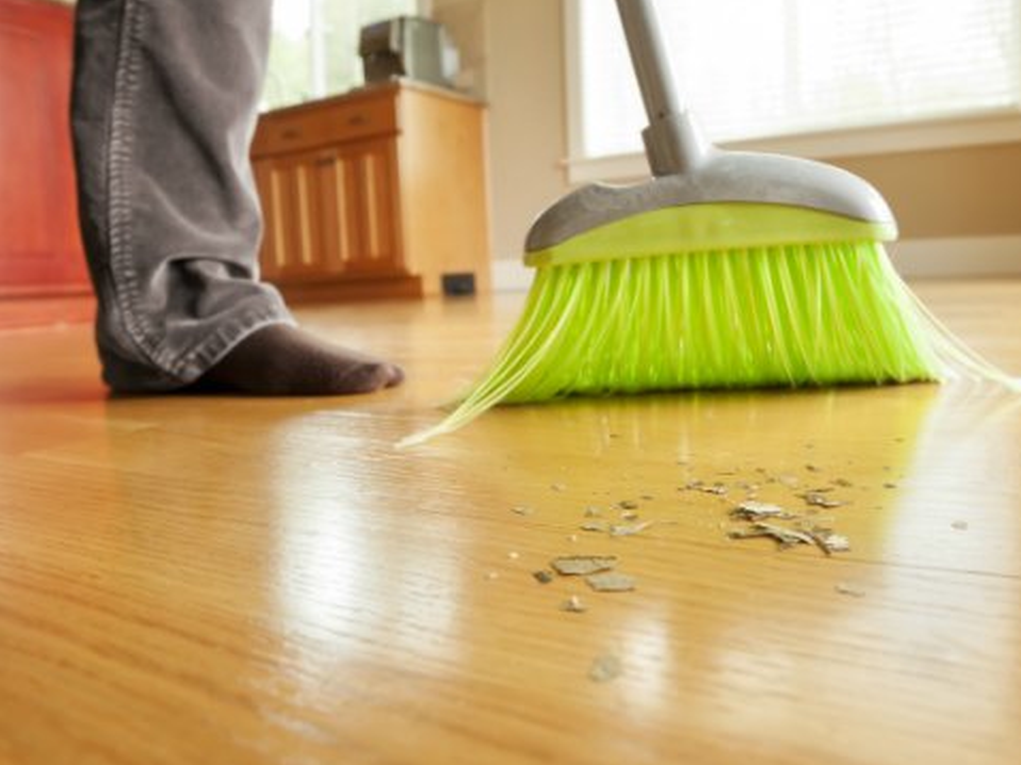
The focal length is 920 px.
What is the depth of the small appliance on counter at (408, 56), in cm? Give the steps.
Edge pixels: (358, 52), (459, 52)
Actual span ≈ 36.3 cm
Span in pixels = 459 - 358 = 101 px
Depth = focal length * actual span / span in pixels = 920 * 36.3 / 101 = 330.7 cm
